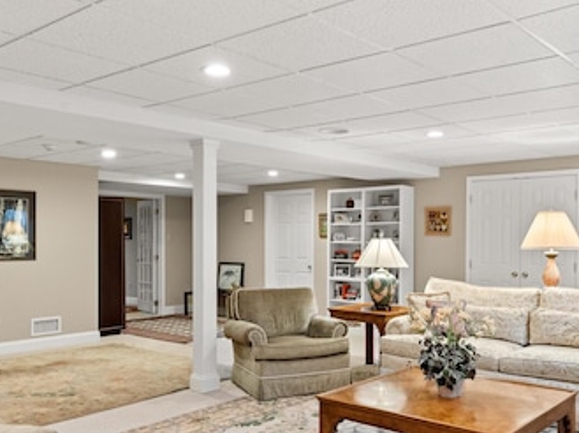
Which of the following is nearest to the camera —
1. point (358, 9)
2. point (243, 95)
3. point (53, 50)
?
point (358, 9)

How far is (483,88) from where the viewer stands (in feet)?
12.6

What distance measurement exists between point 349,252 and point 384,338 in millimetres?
3569

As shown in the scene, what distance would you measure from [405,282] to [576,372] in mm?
4081

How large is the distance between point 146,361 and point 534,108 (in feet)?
14.8

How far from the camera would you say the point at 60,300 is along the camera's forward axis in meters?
7.46

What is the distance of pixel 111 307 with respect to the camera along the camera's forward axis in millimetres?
8207

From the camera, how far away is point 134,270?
37.0 feet

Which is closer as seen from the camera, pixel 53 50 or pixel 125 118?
pixel 53 50

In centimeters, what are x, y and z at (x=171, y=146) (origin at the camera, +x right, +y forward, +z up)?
(-109, 564, 63)

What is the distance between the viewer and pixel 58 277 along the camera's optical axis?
24.5 ft

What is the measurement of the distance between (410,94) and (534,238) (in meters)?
2.29

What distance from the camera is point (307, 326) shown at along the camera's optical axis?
565 centimetres

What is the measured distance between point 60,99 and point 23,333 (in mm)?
4082

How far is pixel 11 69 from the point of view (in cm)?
350

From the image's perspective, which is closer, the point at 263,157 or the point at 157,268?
the point at 263,157

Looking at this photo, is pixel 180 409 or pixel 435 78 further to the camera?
pixel 180 409

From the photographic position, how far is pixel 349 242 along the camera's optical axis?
8.87 m

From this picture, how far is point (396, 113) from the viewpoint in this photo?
15.2 ft

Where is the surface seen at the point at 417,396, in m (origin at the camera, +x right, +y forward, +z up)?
(0.75, 3.40, -1.06)

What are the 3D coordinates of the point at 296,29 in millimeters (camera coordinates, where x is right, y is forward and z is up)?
(37, 2843, 868)

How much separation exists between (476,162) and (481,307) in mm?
2635

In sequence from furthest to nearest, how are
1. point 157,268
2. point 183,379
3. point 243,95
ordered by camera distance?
1. point 157,268
2. point 183,379
3. point 243,95
